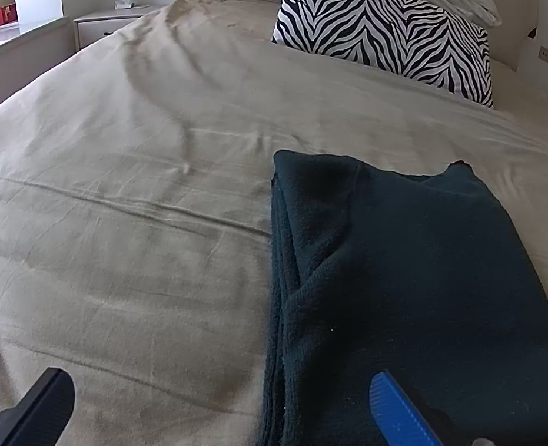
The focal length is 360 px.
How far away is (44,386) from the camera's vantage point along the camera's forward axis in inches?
3.08

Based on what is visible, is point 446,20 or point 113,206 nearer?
point 113,206

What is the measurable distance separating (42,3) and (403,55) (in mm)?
1817

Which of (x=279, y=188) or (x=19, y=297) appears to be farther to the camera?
(x=279, y=188)

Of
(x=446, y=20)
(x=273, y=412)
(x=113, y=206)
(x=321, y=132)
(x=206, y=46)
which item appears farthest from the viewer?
(x=446, y=20)

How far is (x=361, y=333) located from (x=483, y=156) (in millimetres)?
444

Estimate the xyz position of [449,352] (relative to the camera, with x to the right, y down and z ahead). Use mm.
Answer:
(120, 81, 210)

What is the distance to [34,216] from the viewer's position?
0.248 m

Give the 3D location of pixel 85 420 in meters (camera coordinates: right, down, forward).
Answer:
(-0.100, 0.106, 0.155)

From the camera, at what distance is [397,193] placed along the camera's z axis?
0.309 m

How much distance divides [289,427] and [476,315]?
0.527 ft

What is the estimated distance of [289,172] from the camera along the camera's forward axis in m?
0.305

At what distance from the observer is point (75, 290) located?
20.5 cm

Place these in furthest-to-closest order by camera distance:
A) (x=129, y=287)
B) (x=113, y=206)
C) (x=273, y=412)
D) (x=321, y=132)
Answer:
1. (x=321, y=132)
2. (x=113, y=206)
3. (x=129, y=287)
4. (x=273, y=412)

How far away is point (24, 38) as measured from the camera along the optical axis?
1.163 meters

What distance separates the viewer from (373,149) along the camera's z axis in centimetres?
43.5

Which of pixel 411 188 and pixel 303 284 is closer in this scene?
pixel 303 284

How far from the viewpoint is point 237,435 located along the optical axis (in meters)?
0.171

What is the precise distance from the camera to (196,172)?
0.329 m

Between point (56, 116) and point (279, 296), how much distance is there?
36.6 cm

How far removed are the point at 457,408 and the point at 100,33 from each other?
6.446 feet

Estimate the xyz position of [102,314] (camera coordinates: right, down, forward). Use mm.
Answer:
(-106, 56, 201)

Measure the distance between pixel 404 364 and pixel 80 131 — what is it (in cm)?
38.5
